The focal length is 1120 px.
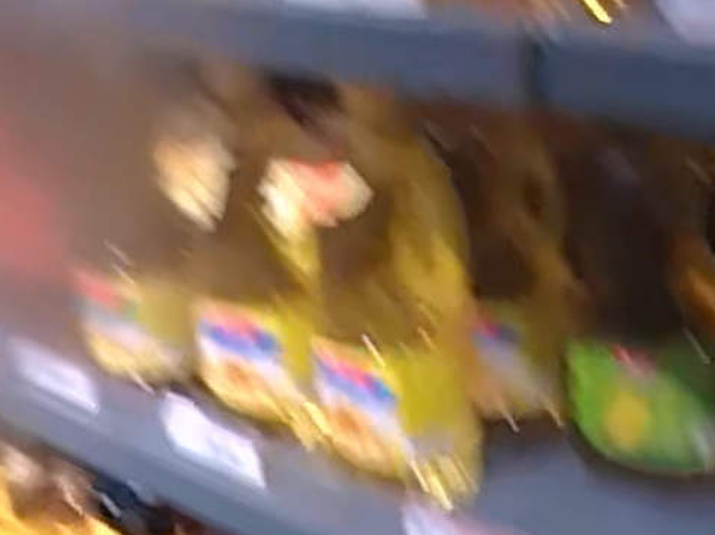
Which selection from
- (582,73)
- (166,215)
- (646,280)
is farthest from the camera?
(166,215)

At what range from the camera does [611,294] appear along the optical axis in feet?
2.55

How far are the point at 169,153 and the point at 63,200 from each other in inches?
4.97

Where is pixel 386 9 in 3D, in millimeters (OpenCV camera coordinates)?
(15, -129, 559)

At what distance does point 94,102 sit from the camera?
846 mm

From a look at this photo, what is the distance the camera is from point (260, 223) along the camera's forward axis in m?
0.77

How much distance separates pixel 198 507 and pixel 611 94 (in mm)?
473

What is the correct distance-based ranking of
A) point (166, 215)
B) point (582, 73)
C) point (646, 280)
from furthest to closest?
point (166, 215)
point (646, 280)
point (582, 73)

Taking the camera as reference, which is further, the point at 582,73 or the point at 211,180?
the point at 211,180

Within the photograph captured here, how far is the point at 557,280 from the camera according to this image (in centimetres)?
79.5

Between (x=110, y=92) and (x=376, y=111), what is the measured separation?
23.8 centimetres

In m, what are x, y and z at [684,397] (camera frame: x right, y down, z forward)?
(0.212, 0.085, 0.706)

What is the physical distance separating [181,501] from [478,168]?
0.32 meters

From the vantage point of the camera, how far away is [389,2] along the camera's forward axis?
1.824 ft

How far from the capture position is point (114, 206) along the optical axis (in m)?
0.85

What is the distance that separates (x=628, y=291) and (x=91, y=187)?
1.332ft

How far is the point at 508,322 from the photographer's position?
31.99 inches

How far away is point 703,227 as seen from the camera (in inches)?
27.78

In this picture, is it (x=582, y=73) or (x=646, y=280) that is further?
(x=646, y=280)

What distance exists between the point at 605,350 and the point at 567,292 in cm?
8.4

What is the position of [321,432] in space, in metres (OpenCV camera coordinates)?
(-0.025, 0.117, 0.805)

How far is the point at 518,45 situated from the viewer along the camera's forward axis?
0.51m
